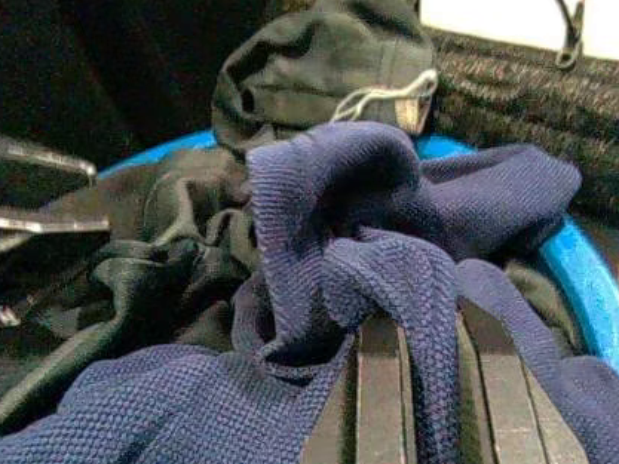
Pixel (401, 91) and pixel (413, 358) differ in depth, and the closer of them is pixel (413, 358).
Between pixel (306, 448) and pixel (146, 42), the one that lies farther from the camera is pixel (146, 42).
The nearer to the camera, of pixel (241, 344) and pixel (449, 306), is pixel (449, 306).
Relative to the camera, pixel (302, 393) sits at a depth of 4.0 inches.
